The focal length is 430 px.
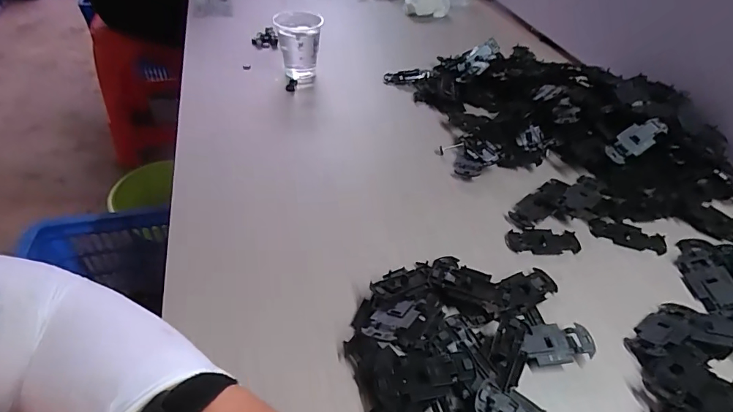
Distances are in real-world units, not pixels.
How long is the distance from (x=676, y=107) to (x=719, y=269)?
200mm

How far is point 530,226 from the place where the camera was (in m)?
0.41

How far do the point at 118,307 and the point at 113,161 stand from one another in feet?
4.99

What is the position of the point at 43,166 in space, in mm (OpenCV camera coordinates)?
(-1127, -137, 1498)

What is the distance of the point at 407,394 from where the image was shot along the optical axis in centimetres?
27.3

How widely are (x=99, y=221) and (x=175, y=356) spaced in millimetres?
707

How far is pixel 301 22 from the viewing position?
1.977ft

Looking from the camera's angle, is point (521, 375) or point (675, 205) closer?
point (521, 375)

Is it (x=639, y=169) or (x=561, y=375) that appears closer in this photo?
(x=561, y=375)

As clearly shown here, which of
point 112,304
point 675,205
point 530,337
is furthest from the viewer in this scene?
point 675,205

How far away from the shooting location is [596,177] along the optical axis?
44.4 centimetres

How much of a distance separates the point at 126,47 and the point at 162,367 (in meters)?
1.40

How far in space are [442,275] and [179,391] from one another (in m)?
0.21

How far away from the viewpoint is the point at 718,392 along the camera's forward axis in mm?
286

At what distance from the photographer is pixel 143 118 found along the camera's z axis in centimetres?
168.4

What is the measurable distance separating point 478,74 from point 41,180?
5.093 feet

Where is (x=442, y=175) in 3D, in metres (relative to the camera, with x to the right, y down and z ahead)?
(0.085, -0.034, 0.476)

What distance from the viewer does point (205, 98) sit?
2.156 ft

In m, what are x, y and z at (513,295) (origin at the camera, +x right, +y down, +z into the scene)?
(0.114, 0.070, 0.333)

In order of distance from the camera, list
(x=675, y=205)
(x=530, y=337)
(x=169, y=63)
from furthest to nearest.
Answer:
(x=169, y=63) → (x=675, y=205) → (x=530, y=337)

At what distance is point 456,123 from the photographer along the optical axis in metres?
0.53

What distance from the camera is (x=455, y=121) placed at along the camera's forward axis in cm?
52.6
